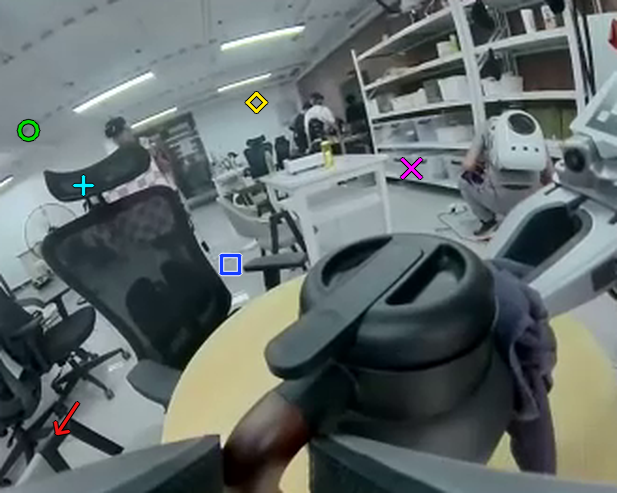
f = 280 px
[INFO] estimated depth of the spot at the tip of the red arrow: 41 cm
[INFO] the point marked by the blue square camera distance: 297 cm
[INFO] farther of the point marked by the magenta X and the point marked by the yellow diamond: the point marked by the yellow diamond
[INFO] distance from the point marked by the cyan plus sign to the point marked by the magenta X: 364 cm
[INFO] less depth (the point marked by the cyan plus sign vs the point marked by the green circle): the point marked by the cyan plus sign
